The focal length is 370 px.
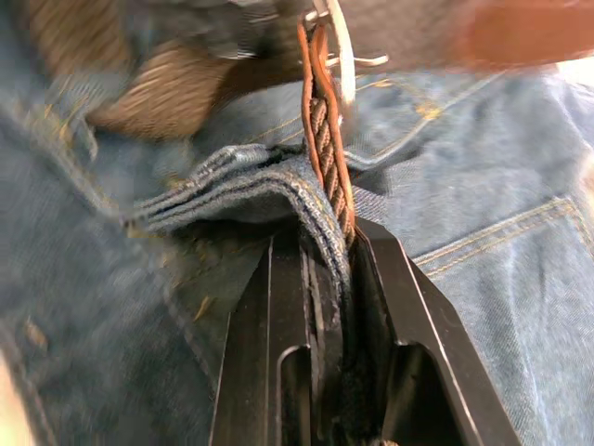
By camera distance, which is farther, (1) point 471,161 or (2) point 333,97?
(1) point 471,161

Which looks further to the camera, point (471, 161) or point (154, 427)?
point (471, 161)

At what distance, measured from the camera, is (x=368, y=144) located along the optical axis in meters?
0.177

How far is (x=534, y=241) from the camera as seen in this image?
0.211m

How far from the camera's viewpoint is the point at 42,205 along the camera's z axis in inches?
4.22

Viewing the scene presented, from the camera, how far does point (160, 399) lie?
100 millimetres

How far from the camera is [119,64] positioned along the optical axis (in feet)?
0.390

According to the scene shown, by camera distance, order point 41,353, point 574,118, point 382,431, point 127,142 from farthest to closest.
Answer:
point 574,118 → point 127,142 → point 41,353 → point 382,431

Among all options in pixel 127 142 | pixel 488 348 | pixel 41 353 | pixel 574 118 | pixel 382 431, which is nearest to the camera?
pixel 382 431

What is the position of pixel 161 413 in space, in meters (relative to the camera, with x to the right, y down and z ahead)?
(-0.037, 0.053, 0.099)

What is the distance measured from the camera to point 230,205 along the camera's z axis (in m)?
0.089

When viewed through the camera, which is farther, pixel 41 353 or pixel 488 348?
pixel 488 348

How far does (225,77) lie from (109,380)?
94mm

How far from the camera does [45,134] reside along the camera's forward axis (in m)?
0.113

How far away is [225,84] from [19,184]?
0.068 m

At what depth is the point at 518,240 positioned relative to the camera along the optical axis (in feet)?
0.676

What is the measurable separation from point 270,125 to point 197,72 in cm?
5.0

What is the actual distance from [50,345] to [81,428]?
0.023 meters

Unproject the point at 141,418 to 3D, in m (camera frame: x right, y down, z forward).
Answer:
(-0.042, 0.053, 0.097)

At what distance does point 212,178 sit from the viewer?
0.089 m

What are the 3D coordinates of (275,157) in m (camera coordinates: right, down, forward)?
(-0.005, -0.015, 0.085)

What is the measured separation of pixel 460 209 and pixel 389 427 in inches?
6.19
